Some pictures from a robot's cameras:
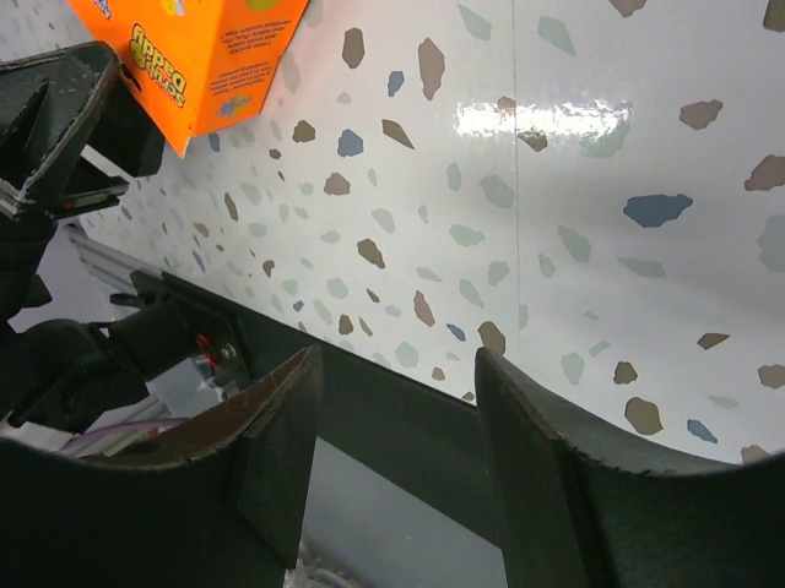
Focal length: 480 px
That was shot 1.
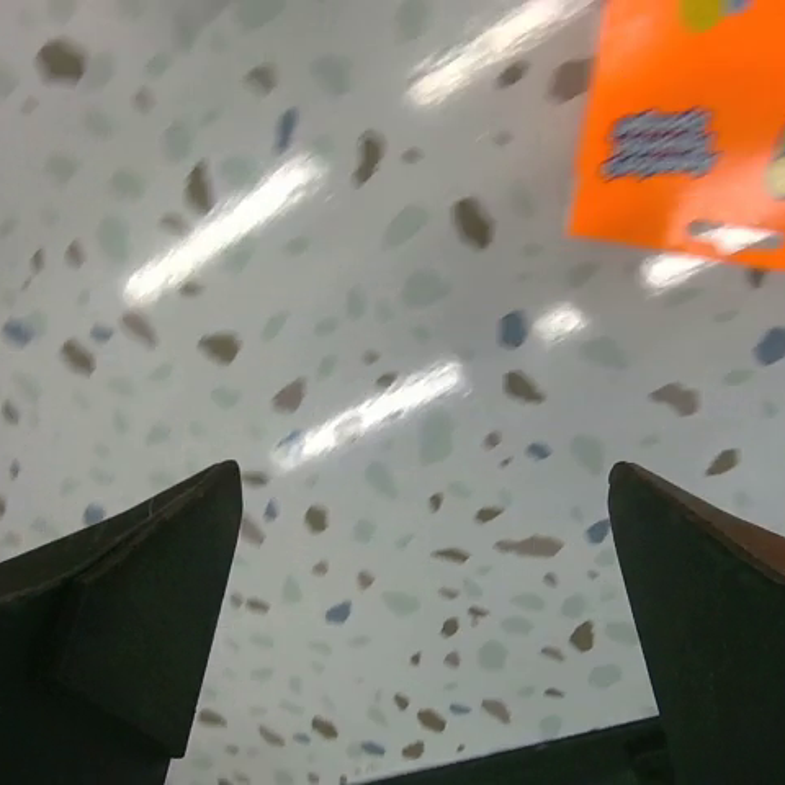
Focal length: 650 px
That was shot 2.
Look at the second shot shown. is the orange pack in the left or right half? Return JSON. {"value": "right"}
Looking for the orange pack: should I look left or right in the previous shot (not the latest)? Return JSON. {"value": "left"}
